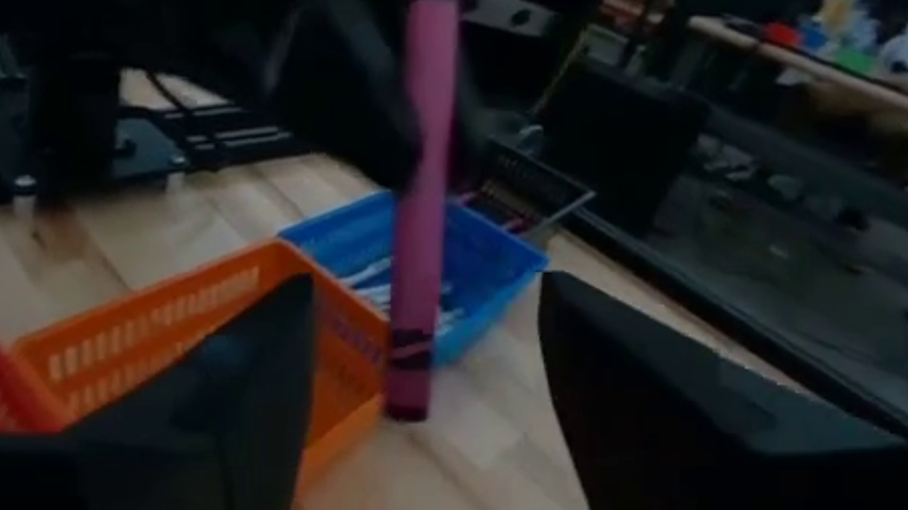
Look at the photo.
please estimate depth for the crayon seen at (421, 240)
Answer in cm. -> approx. 11.2 centimeters
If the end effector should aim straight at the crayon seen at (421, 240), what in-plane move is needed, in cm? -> 0.1 centimeters to the left; 0.8 centimeters up
